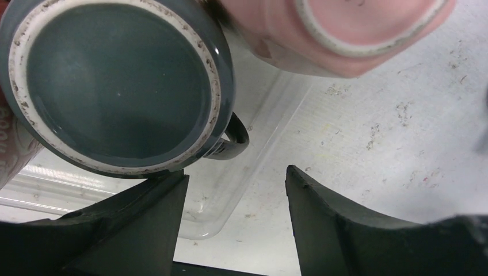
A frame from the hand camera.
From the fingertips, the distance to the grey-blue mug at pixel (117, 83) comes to 82 mm.
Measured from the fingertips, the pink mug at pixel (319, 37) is 97 mm away.
